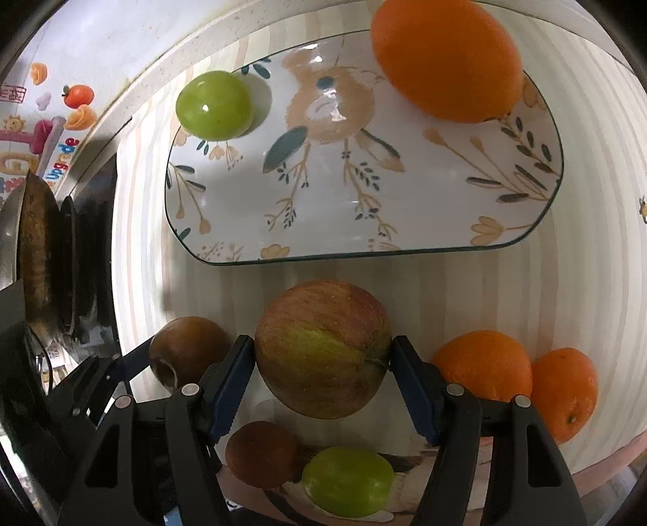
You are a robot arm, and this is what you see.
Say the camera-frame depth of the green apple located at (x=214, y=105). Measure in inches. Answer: About 4.7 in.
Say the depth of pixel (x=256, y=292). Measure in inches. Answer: About 6.6 in.
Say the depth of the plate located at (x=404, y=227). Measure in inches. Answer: About 4.7 in.
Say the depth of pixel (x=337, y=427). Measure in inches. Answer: About 6.1 in.
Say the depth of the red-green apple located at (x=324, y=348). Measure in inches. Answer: About 3.4 in.
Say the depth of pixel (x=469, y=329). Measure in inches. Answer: About 4.9 in.
